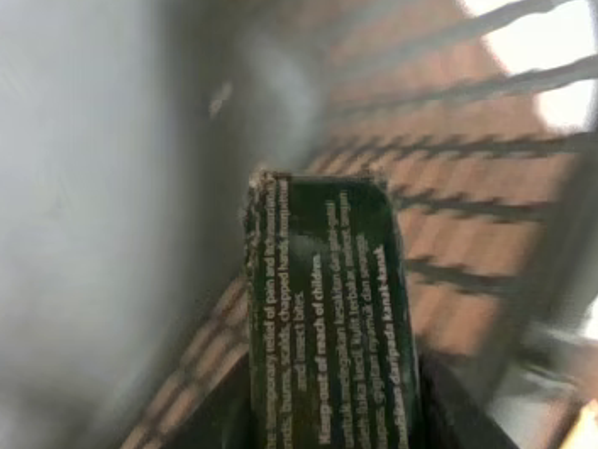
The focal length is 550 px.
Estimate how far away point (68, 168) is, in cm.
32.8
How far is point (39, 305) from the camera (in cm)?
32.5
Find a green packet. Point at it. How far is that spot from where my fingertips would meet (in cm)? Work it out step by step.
Where the fingertips would meet: pixel (329, 384), depth ≈ 9.5 cm
Green packet: pixel (336, 397), depth ≈ 7.1 cm
Ahead = object depth - fingertip depth = 7.1 - 9.5 = -2.4 cm
Right of the fingertips ≈ 0.1 cm
Down from the fingertips ≈ -0.7 cm
Distance = √(ahead² + right² + down²) = √((-2.4)² + 0.1² + (-0.7)²) = 2.5 cm
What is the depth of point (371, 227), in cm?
8.6
